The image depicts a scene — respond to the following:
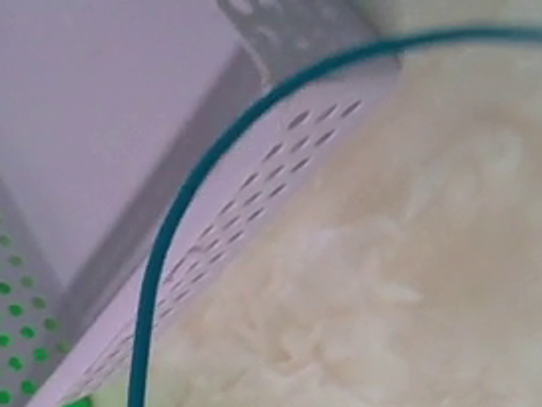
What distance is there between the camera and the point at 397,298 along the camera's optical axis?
30.4 cm

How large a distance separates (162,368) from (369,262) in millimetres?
141

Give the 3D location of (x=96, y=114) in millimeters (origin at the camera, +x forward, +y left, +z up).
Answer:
(396, 89, 45)

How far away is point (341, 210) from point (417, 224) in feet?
0.104

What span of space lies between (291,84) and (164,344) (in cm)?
20.6

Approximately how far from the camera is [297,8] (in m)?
0.261

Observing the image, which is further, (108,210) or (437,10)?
(108,210)

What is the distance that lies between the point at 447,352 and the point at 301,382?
0.231 feet

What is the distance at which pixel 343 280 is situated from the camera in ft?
1.043

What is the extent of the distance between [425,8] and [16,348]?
0.848ft

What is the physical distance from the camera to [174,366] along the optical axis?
0.391m

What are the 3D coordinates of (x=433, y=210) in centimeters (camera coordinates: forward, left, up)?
(29.0, -5.6, -0.3)

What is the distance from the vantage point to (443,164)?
28.5 cm

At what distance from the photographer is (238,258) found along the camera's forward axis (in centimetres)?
35.2

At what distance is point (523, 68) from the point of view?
26.4cm

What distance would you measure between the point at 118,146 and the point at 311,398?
154mm

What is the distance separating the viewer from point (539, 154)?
26.5 cm

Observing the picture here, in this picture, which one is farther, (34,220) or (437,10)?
(34,220)

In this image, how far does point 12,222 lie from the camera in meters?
0.447

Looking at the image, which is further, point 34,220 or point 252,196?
point 34,220

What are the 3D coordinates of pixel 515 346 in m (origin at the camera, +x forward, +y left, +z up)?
(0.278, -0.080, -0.048)

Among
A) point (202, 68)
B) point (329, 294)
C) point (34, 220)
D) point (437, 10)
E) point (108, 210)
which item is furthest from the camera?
point (34, 220)

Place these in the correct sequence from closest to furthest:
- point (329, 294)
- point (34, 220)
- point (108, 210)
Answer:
point (329, 294), point (108, 210), point (34, 220)
